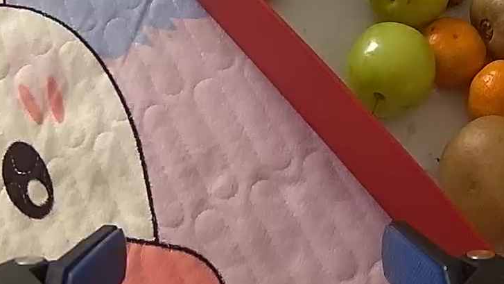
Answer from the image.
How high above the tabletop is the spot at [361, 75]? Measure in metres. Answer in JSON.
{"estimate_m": 0.029}
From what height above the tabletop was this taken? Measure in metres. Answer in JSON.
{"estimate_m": 0.253}
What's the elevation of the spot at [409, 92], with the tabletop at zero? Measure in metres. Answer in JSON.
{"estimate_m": 0.027}
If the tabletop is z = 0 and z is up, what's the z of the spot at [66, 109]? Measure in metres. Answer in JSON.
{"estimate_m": 0.000}
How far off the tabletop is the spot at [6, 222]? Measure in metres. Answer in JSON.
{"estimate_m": 0.000}
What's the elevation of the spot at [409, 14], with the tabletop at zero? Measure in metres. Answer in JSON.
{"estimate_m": 0.025}
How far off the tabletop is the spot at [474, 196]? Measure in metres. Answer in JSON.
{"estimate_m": 0.036}
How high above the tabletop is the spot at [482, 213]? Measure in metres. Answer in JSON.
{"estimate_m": 0.036}
